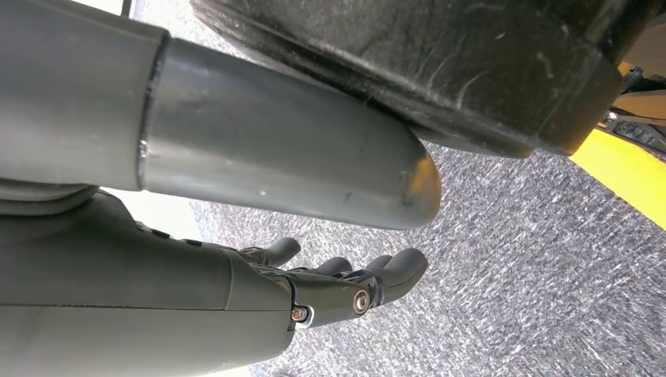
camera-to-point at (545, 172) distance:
13.0 inches
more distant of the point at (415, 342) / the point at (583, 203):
the point at (415, 342)
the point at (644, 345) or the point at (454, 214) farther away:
the point at (454, 214)
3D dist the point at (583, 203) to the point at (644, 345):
4.8 inches
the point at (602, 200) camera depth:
11.9 inches
